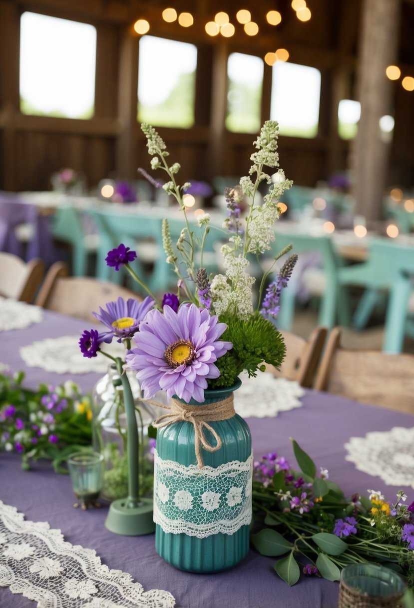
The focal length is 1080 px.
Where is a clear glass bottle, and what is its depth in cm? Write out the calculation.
Position in the image: (118, 433)
Edge pixels: (113, 364), (126, 495)
Span in the image = sqrt((126 - 113)**2 + (495 - 364)**2) = 132 px
Actual span ~ 14.4 cm
Depth = focal length * actual span / span in the image = 1080 * 14.4 / 132 = 117.8 cm
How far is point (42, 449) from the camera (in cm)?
127.8
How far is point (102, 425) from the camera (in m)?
1.19
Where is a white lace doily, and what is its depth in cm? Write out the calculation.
Position in the image: (67, 355)
Edge pixels: (20, 354), (123, 356)
Span in the image = sqrt((123 - 20)**2 + (356 - 354)**2) = 103 px
Actual span ~ 16.2 cm
Depth = focal length * actual span / span in the image = 1080 * 16.2 / 103 = 169.9 cm
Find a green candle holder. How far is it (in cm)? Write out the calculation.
Position in the image: (133, 504)
Edge pixels: (121, 359), (132, 535)
Span in the image = sqrt((132 - 121)**2 + (535 - 359)**2) = 176 px
Actual span ~ 18.0 cm
Depth = focal length * actual span / span in the image = 1080 * 18.0 / 176 = 110.5 cm
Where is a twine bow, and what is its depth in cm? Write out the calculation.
Position in the image: (198, 421)
Edge pixels: (157, 418), (231, 417)
Span in the image = sqrt((231 - 157)**2 + (418 - 417)**2) = 74 px
Actual span ~ 6.9 cm
Depth = focal length * actual span / span in the image = 1080 * 6.9 / 74 = 100.7 cm
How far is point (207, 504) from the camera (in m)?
1.00
